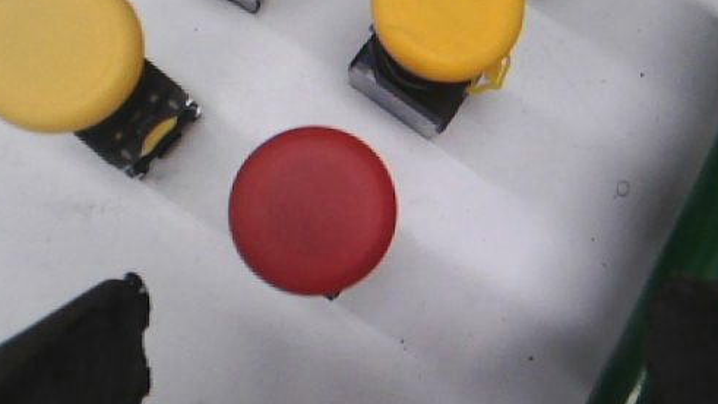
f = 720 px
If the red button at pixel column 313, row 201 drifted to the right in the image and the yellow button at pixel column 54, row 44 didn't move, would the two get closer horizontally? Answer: no
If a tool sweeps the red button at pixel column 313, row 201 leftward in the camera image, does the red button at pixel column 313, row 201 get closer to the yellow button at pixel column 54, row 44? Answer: yes
